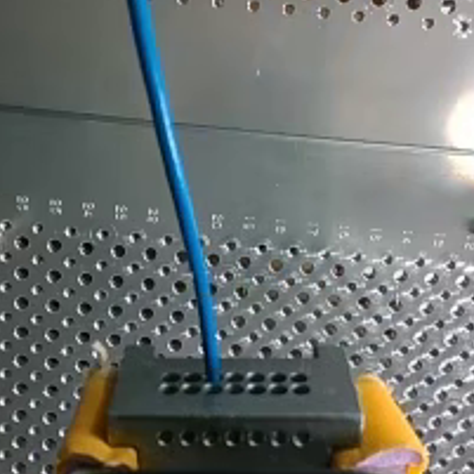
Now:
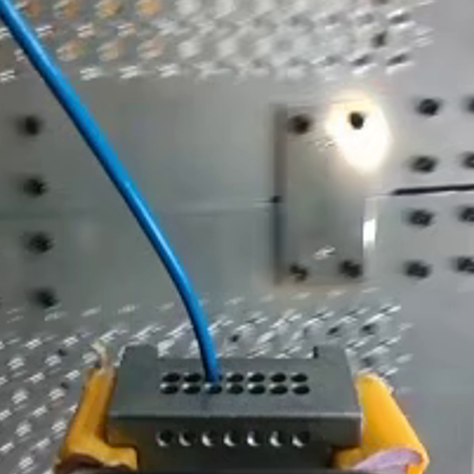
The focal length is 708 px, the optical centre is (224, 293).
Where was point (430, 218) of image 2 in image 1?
out of view
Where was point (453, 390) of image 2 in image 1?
out of view
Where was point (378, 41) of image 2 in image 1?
out of view
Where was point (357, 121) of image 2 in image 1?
out of view
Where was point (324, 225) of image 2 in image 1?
out of view
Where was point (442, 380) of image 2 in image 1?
out of view
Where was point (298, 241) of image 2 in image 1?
out of view
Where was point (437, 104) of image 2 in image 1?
out of view
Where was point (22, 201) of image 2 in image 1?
out of view
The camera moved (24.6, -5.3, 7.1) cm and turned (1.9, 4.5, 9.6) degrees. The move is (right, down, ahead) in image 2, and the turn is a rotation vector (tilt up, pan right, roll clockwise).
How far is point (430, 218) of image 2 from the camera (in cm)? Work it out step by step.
Same point in image 1: out of view, so can't triangulate
Estimated depth ≈ 40.3 cm
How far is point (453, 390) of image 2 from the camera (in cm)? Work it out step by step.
Same point in image 1: out of view, so can't triangulate
Estimated depth ≈ 43.5 cm
